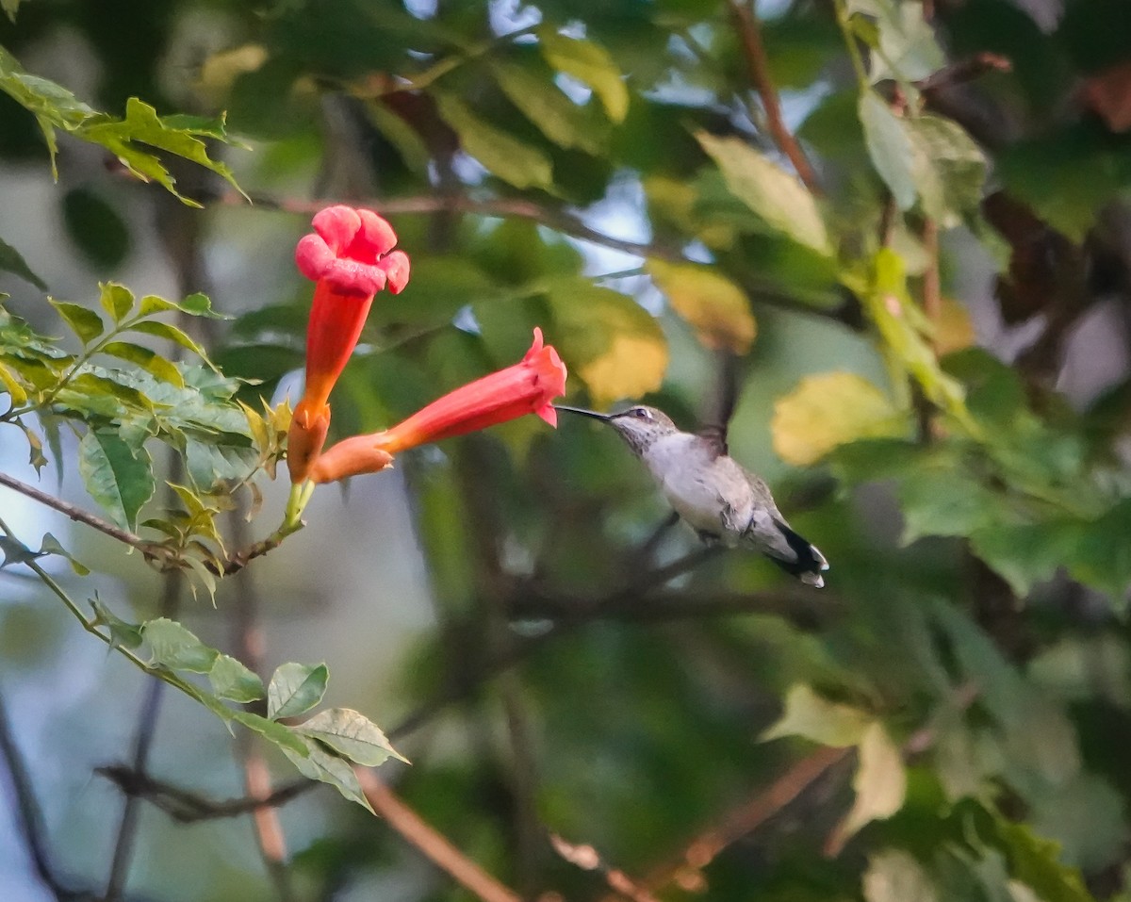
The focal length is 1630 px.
measured distance the hummingbird at pixel (713, 488) to the green leaf at pixel (159, 138) ... 6.7 inches
width of the hummingbird at pixel (713, 488) in scene ... 0.8 inches
the hummingbird at pixel (713, 488) size along longest axis ... 3.4 inches
the flower tube at pixel (337, 312) length ... 2.5 inches
the flower tube at pixel (337, 312) depth value ... 14.8 inches
